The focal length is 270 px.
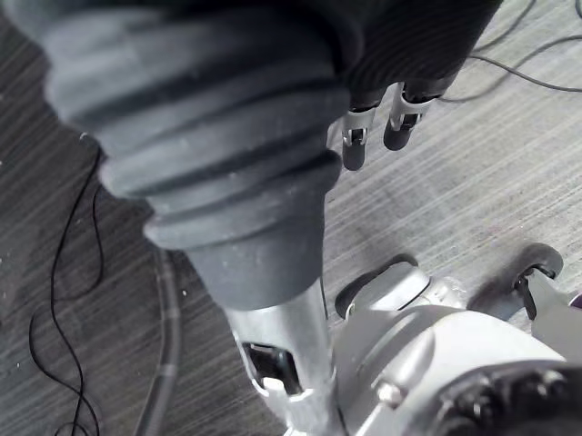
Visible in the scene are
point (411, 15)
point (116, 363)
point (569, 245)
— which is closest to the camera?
point (411, 15)

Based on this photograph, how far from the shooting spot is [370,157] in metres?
0.579

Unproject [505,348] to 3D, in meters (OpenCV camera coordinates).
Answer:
(0.091, 0.049, 0.112)

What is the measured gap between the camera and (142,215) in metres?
0.644

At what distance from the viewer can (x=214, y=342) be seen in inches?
24.05

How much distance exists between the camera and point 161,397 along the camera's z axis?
622 mm

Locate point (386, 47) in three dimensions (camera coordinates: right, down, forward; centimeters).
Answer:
(2.7, -4.9, 7.3)

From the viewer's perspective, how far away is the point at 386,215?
1.876 feet

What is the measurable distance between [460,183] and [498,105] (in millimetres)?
174

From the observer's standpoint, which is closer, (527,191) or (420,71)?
(420,71)

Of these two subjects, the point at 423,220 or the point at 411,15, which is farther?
the point at 423,220

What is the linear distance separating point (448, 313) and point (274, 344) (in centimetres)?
9.7

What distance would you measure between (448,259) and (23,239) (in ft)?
3.306

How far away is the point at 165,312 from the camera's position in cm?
62.8

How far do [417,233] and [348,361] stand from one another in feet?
1.677

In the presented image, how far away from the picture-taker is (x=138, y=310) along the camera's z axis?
0.637 m

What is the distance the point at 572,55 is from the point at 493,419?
2.614 feet

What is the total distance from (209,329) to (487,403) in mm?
597

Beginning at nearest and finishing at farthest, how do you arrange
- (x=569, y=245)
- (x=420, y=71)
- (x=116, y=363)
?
1. (x=420, y=71)
2. (x=569, y=245)
3. (x=116, y=363)

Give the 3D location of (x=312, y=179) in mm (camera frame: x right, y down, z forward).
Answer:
(6, -10, 57)

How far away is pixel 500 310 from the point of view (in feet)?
1.764

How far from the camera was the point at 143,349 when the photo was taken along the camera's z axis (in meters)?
0.632

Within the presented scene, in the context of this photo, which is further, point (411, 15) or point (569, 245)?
point (569, 245)
